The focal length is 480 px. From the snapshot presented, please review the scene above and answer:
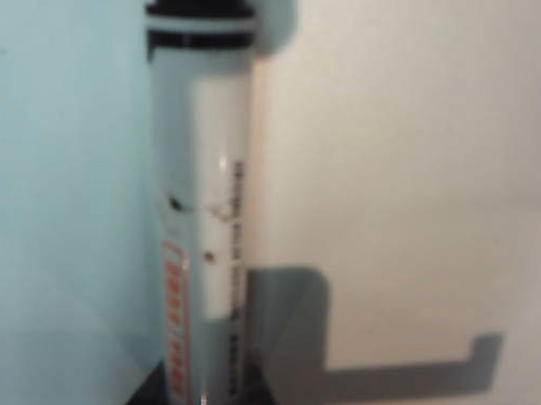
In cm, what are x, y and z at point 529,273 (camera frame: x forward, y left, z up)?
(10.7, -5.5, -1.5)

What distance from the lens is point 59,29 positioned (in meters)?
0.076

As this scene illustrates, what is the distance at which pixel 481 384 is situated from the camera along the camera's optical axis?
11.9 cm

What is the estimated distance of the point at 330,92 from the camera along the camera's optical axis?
85 millimetres

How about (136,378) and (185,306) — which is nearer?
(185,306)

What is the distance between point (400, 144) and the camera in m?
0.091

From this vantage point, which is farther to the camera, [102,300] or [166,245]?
[102,300]

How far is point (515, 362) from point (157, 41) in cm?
10.8

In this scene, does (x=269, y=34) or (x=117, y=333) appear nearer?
(x=269, y=34)

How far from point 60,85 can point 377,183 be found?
0.195 ft

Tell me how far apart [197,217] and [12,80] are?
0.039 meters

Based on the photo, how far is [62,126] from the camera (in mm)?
82

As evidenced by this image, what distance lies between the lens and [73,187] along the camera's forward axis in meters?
0.087

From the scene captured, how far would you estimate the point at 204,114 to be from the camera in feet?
0.227

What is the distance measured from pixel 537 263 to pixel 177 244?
7.8 cm

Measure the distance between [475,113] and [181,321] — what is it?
0.209 feet

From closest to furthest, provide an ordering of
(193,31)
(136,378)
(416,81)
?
(193,31)
(416,81)
(136,378)

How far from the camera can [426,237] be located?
0.100 m

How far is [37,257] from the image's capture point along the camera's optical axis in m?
0.092

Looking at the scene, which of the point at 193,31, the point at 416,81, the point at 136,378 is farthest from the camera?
the point at 136,378

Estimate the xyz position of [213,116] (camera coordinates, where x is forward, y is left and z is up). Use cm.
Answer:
(7.0, 0.8, 1.3)

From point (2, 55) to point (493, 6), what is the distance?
0.267 ft

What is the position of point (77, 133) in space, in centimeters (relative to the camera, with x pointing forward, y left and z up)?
(8.3, 3.4, 1.2)
